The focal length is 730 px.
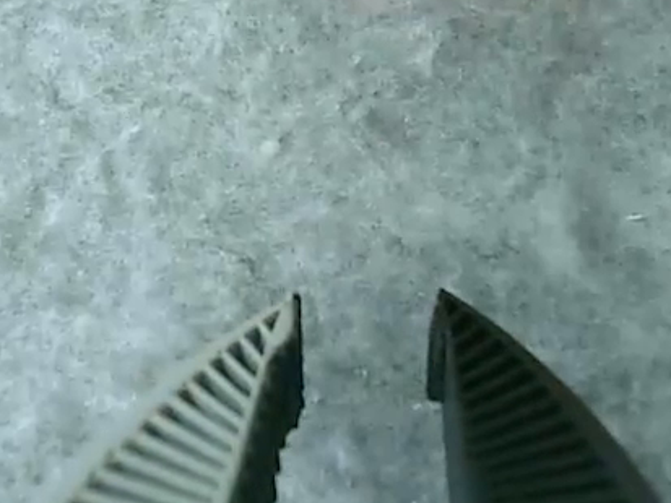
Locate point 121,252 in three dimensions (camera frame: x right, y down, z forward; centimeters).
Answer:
(-4.9, 0.0, 17.3)

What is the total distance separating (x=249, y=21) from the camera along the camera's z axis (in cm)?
18.5

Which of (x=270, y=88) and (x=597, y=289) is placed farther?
(x=270, y=88)

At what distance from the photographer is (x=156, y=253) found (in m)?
0.17

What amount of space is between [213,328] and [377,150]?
0.06 meters

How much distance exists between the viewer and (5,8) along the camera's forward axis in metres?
0.20

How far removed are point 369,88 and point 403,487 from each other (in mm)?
92

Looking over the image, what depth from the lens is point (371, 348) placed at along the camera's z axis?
0.16 meters

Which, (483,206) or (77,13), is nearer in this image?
(483,206)

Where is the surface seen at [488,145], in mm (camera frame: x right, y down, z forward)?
(36, -25, 169)

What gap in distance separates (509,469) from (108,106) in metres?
0.14

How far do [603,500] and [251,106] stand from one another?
4.91 inches

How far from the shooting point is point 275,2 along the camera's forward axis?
186 millimetres

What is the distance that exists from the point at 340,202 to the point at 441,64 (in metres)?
0.04

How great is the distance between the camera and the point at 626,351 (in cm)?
15.4

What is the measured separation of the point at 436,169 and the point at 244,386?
8.0 cm

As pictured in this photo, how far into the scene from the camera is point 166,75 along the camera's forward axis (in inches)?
7.26

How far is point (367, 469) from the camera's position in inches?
6.05

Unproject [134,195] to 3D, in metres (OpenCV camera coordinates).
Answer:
(-0.048, -0.013, 0.177)

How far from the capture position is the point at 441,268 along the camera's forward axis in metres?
0.16
